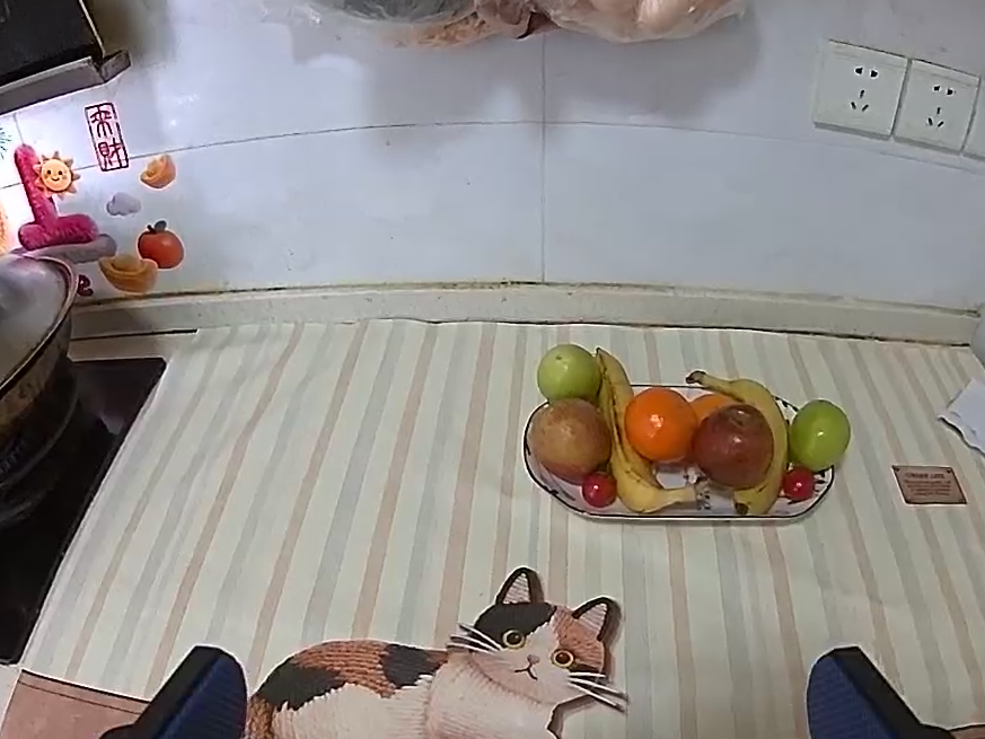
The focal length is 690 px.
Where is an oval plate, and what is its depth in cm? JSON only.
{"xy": [715, 506], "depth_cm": 56.3}
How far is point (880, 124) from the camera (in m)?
0.58
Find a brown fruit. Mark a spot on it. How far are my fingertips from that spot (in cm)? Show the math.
Where the fingertips would meet: pixel (521, 630), depth ≈ 13.1 cm
Brown fruit: pixel (571, 440), depth ≈ 55.5 cm
Ahead = object depth - fingertip depth = 55.5 - 13.1 = 42.4 cm
Right of the fingertips ≈ 3.9 cm
Down from the fingertips ≈ -4.2 cm
Straight-line distance = √(ahead² + right² + down²) = √(42.4² + 3.9² + (-4.2)²) = 42.8 cm
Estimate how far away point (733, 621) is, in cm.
50.7
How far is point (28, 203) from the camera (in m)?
0.65
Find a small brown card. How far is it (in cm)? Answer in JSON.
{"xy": [922, 485], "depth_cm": 59.8}
